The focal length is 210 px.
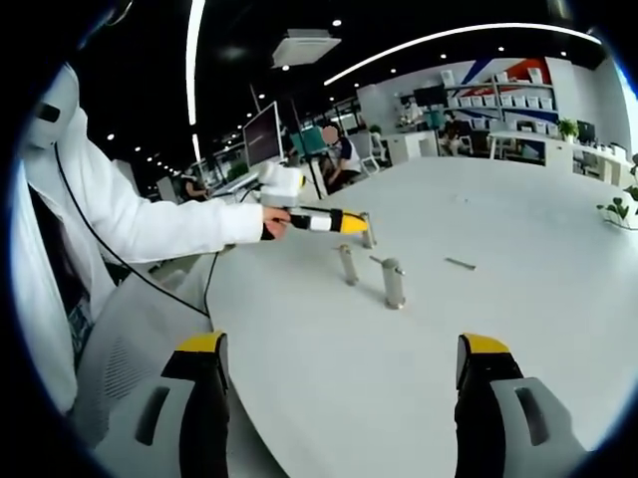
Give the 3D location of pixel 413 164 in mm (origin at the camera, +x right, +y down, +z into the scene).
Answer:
(390, -378, 918)

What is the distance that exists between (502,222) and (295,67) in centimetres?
453.7

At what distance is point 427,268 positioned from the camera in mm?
292

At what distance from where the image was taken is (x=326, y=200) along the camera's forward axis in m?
0.735

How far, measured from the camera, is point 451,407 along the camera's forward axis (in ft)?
0.389

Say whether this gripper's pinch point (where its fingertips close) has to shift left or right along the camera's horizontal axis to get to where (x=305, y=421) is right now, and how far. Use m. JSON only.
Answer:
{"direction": "left", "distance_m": 0.029}

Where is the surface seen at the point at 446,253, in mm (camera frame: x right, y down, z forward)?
(183, 16, 305)

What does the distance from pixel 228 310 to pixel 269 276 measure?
4.15 inches

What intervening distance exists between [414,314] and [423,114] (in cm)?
436.4

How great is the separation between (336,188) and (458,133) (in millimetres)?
3106

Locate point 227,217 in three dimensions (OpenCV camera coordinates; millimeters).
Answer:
(-165, -41, 307)

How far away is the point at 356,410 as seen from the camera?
14.7 centimetres

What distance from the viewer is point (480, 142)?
3.342 m

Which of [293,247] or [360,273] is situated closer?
[360,273]

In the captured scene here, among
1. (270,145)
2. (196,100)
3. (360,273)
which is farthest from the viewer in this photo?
(196,100)

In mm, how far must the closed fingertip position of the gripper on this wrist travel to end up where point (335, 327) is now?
130

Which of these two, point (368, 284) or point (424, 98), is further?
point (424, 98)

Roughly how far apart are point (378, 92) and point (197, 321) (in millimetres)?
6466

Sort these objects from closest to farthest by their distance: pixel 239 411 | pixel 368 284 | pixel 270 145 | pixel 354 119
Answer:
1. pixel 239 411
2. pixel 368 284
3. pixel 270 145
4. pixel 354 119

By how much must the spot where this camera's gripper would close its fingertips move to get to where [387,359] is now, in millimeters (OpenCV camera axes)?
(52, 57, 63)

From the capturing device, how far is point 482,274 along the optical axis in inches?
9.39

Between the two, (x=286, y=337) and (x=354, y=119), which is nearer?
(x=286, y=337)

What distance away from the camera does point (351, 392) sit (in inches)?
6.52

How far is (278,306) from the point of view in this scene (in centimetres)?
31.1

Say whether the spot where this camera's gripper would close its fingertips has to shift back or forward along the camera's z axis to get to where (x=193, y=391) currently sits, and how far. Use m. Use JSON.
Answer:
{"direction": "back", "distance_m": 0.075}

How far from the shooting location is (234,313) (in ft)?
1.057

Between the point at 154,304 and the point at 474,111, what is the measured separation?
5.780 meters
